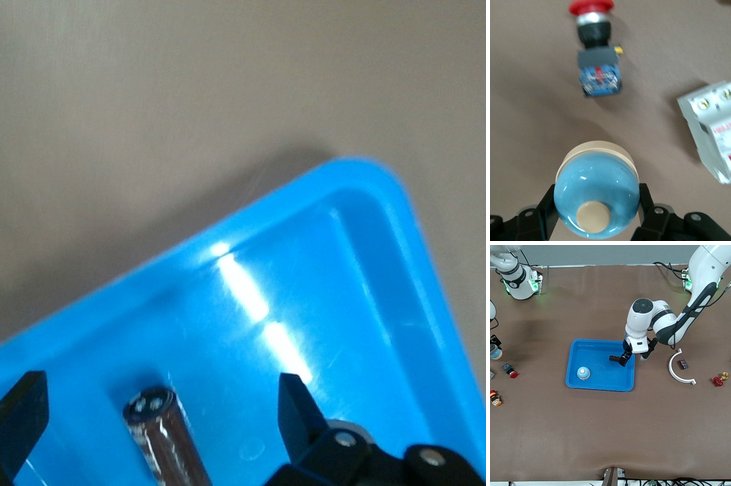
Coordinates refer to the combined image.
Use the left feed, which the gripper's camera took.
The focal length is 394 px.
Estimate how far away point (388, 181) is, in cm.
19.2
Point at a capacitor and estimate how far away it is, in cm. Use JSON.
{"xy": [162, 434], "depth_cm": 19.0}
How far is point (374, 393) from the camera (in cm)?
24.5
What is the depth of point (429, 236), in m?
0.239
